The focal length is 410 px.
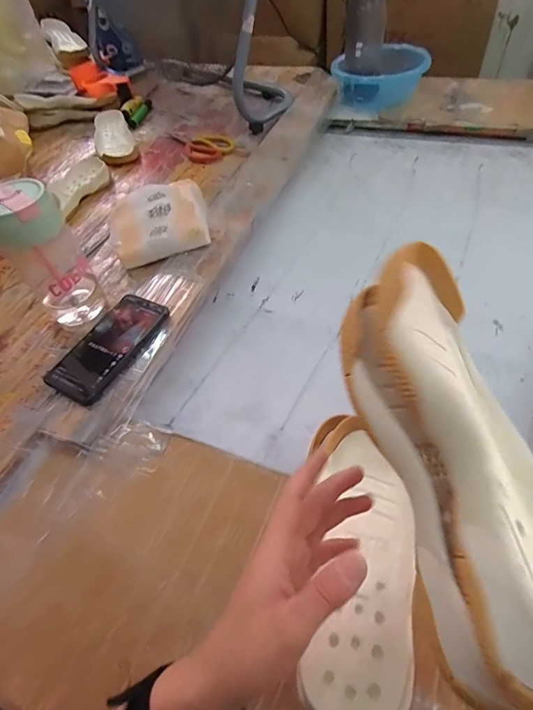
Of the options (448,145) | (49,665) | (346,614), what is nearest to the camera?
(346,614)

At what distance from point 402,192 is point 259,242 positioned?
29.0cm

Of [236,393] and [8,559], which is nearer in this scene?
[8,559]

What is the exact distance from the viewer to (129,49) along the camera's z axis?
1166 mm

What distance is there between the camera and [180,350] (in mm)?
600

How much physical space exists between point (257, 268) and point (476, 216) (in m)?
0.398

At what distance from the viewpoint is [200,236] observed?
0.639m

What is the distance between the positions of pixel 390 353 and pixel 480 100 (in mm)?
995

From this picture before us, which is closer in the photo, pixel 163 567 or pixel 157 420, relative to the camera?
pixel 163 567

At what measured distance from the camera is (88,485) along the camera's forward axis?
17.45 inches

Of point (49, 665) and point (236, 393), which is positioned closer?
point (49, 665)

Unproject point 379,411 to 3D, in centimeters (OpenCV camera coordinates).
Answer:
(6.9, 3.4, 25.1)

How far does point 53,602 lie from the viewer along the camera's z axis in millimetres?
384

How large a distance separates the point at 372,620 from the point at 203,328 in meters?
0.440

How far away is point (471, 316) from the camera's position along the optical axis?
1.891ft

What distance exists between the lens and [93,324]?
0.584 meters

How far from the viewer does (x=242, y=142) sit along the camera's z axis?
35.15 inches

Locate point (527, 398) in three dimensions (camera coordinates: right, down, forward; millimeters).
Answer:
(315, 53, 492)

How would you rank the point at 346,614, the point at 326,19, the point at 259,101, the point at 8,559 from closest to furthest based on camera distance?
the point at 346,614, the point at 8,559, the point at 259,101, the point at 326,19

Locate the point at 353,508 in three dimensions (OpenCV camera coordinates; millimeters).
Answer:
(61, 108, 288)

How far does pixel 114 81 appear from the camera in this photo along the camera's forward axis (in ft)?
3.445

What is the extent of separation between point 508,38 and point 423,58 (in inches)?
50.84

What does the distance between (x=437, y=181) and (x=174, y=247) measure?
20.66 inches
